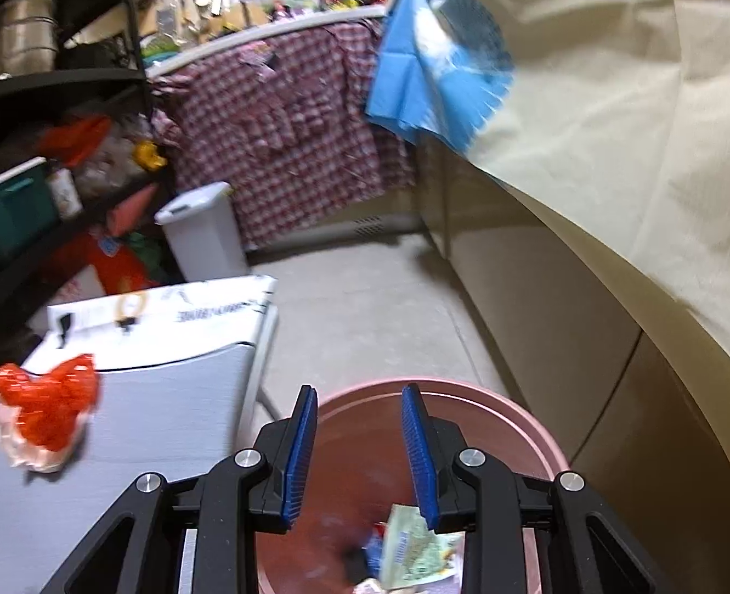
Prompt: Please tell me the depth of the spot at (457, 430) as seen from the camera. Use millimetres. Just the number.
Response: 89

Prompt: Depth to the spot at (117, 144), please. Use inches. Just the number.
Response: 31.2

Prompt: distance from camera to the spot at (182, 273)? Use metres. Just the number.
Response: 1.021

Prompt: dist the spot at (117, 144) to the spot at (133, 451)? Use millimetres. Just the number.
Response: 1053

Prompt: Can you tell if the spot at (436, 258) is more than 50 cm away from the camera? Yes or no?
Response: yes

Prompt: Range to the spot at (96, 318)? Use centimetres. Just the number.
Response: 37.2

